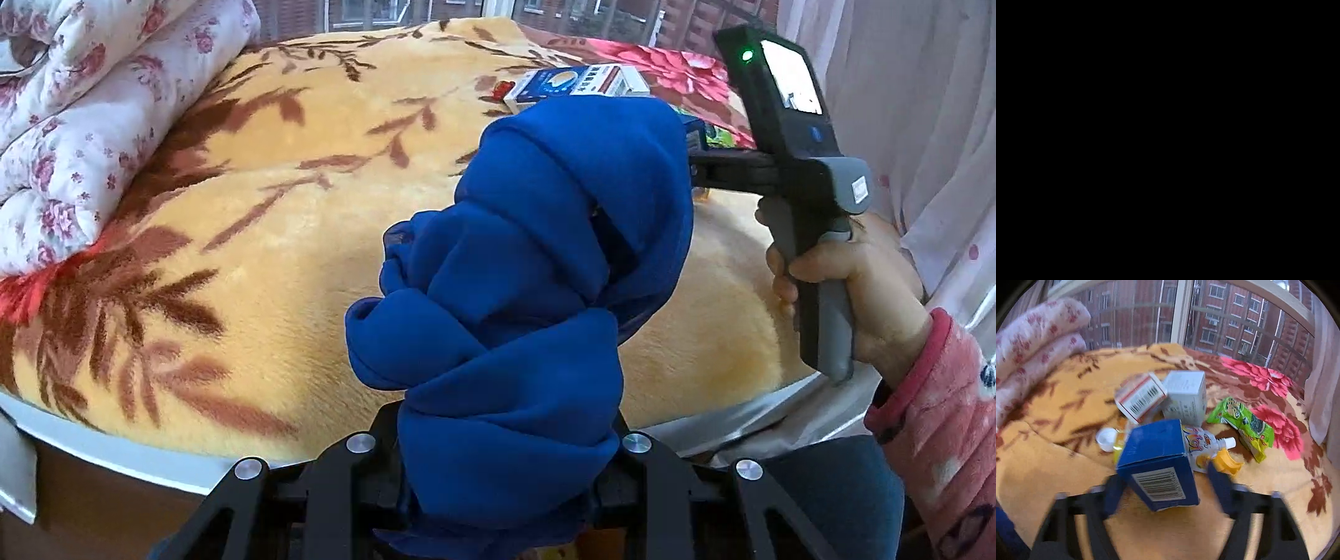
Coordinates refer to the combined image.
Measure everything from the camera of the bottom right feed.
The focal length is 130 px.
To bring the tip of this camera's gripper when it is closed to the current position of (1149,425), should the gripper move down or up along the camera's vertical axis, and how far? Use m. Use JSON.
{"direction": "up", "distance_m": 0.040}

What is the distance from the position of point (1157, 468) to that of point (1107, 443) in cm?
11.0

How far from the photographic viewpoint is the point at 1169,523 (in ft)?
0.340

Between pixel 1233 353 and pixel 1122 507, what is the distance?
711 mm

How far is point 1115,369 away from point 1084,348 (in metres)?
0.363

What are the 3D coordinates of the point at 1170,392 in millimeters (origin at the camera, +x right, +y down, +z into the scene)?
(1, -46, 159)

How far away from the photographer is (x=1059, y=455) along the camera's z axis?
0.444ft

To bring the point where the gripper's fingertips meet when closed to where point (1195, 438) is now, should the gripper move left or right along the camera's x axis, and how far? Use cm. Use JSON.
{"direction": "right", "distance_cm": 3.2}

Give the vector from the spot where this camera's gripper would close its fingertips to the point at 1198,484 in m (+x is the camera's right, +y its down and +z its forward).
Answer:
(0.034, 0.030, 0.018)

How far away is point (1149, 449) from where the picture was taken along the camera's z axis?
0.286 feet

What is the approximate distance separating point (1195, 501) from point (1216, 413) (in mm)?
170

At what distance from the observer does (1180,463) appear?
78mm

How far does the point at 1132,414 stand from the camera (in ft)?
0.421

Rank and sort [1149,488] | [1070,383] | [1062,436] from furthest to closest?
[1070,383] > [1062,436] > [1149,488]

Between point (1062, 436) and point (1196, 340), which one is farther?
point (1196, 340)

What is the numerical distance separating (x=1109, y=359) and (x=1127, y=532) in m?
0.470

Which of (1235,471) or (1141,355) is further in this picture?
(1141,355)

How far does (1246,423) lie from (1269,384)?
37.9cm

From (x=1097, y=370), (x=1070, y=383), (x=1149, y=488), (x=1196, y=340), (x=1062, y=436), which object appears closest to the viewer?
(x=1149, y=488)

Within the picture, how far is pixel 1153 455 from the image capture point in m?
0.082

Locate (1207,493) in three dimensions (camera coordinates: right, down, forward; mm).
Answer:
(45, 75, 138)

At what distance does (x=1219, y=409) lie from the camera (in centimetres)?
22.6

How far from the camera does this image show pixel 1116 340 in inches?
22.43

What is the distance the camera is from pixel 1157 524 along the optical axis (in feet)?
0.333

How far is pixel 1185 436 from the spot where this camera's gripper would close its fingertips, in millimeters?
46

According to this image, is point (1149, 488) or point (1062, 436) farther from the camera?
point (1062, 436)

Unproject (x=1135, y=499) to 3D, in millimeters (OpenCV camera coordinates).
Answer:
(-35, 71, 118)
